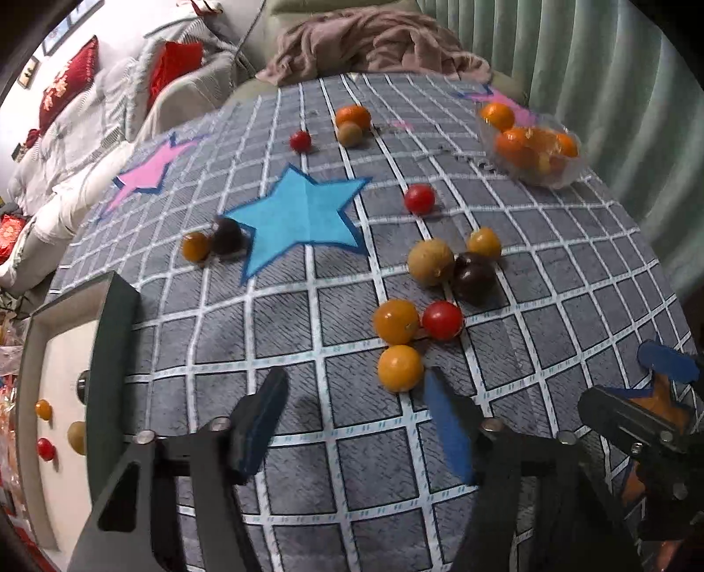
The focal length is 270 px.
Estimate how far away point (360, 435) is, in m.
0.119
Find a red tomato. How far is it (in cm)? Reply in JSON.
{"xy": [301, 141], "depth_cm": 23.5}
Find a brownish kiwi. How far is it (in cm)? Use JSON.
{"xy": [430, 262], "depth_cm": 14.1}
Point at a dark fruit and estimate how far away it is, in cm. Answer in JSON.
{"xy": [227, 235], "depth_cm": 17.3}
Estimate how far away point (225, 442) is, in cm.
6.7
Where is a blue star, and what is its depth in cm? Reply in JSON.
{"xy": [299, 215], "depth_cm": 19.5}
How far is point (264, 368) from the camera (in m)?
0.139
